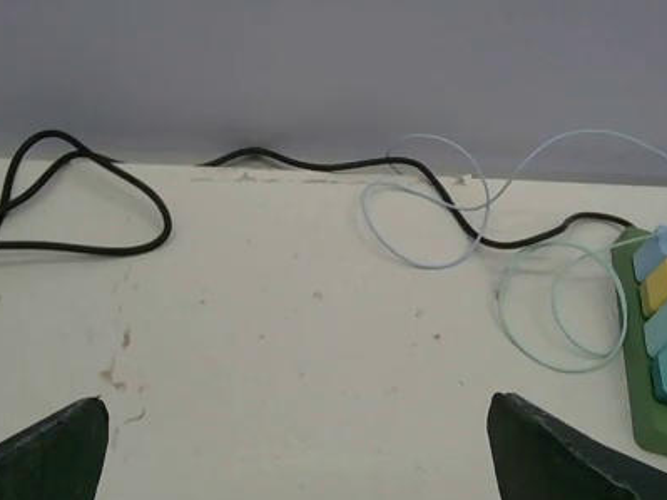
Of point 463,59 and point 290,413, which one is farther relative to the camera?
point 463,59

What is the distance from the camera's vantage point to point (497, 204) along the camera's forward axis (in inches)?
27.31

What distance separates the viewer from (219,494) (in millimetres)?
423

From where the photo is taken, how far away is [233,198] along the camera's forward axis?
0.615 metres

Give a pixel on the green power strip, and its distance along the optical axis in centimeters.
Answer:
(666, 428), 50.4 centimeters

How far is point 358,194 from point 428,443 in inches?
10.63

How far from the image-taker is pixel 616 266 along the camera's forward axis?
25.61 inches

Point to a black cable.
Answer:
(40, 209)

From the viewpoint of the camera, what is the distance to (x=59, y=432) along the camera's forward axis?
0.393ft

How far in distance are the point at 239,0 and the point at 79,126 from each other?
198 mm

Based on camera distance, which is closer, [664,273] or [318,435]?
[318,435]

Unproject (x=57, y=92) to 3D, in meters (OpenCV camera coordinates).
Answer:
(-0.250, -0.141, 0.599)

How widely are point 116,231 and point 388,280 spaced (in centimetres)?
24.1

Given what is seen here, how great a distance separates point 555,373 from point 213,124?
0.399 m

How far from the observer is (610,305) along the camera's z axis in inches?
24.68

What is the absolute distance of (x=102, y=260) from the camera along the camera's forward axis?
53.4cm

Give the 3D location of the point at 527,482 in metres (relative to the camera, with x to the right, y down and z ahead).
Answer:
(0.037, 0.044, 0.120)

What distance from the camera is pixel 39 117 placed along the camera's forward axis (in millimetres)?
613

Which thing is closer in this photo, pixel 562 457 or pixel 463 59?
pixel 562 457
